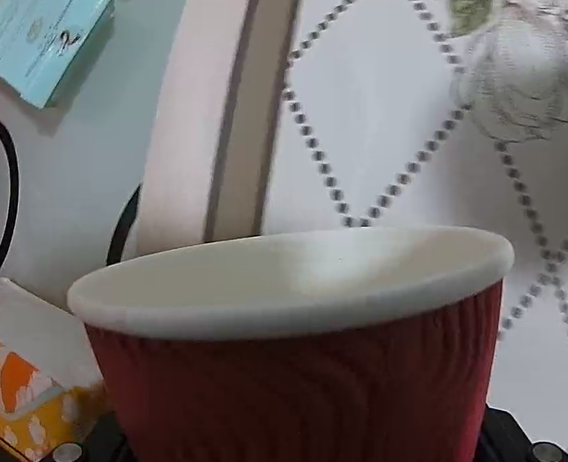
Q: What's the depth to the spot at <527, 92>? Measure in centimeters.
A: 14.6 centimeters
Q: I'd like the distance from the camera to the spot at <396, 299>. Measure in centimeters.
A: 5.4 centimeters
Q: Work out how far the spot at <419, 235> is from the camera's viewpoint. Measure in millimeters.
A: 125 millimeters
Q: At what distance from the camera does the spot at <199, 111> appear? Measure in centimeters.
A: 18.0 centimeters
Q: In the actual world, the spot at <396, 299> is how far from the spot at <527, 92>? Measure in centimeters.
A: 14.3 centimeters
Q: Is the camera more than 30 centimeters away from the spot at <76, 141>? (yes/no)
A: no
